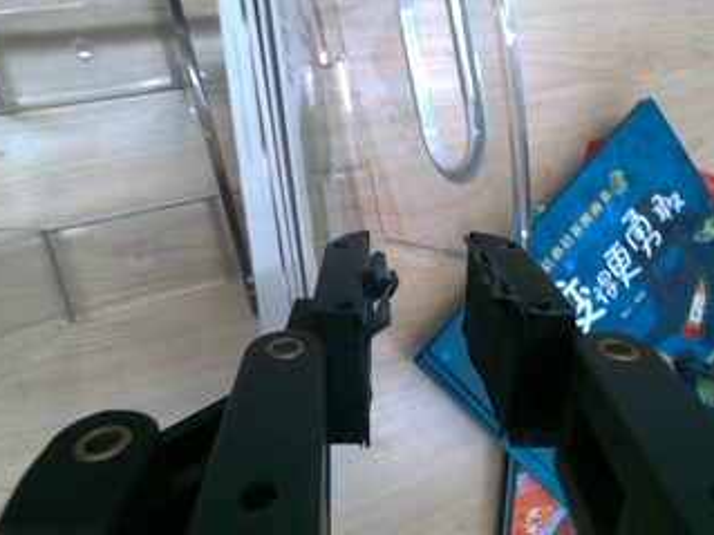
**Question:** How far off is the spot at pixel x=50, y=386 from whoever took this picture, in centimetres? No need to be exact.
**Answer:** 24 centimetres

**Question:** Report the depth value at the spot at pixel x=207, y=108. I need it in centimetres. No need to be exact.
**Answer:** 25 centimetres

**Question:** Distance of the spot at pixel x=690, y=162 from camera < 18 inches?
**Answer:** Yes

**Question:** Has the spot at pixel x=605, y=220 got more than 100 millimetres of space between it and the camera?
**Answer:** Yes

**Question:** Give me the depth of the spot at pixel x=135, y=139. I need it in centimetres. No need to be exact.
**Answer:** 24 centimetres

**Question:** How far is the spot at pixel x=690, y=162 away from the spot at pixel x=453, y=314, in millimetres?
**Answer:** 189 millimetres

